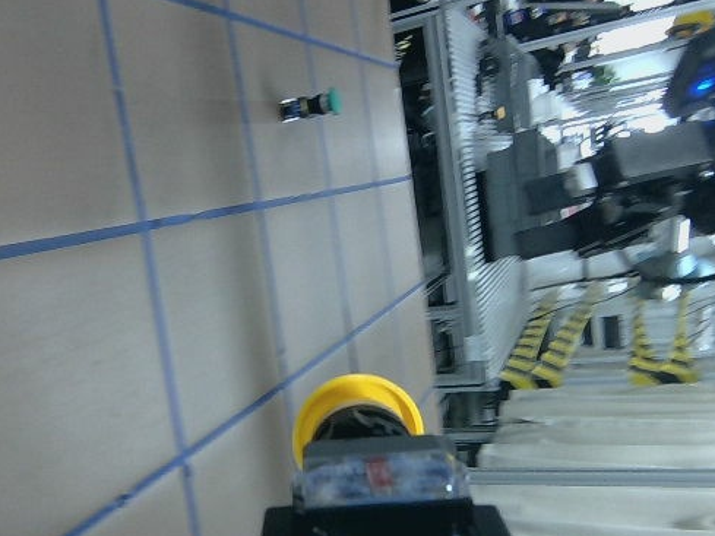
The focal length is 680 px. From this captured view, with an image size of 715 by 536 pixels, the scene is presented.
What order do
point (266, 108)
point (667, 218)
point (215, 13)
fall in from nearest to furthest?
point (667, 218), point (215, 13), point (266, 108)

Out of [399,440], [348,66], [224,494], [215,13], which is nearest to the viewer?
[399,440]

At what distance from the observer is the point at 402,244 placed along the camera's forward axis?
142.8 centimetres

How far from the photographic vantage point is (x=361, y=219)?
1239 millimetres

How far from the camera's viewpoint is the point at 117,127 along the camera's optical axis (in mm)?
701

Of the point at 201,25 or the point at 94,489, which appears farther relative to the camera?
the point at 201,25

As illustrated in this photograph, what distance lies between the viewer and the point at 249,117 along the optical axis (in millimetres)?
918

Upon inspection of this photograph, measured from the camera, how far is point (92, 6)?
689 millimetres

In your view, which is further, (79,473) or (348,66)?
(348,66)

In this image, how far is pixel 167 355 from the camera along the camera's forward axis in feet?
2.408

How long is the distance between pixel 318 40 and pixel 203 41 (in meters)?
0.343

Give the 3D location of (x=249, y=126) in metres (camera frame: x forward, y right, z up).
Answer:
(0.916, -0.146, 0.191)

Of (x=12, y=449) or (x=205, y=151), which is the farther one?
(x=205, y=151)

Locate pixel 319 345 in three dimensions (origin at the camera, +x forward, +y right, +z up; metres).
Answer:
(1.045, -0.059, -0.121)

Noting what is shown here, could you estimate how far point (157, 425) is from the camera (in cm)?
71.4

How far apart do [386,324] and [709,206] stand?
883 millimetres

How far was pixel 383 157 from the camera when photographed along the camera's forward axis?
1.358 m

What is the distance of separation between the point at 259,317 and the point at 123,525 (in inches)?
13.18

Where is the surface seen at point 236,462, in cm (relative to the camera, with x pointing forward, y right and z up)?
(85.2, -15.6, -25.0)

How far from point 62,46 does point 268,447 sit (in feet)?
1.847

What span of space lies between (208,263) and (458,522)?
28.17 inches

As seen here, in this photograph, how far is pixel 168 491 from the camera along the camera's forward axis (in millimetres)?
717

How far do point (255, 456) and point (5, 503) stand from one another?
1.326 feet
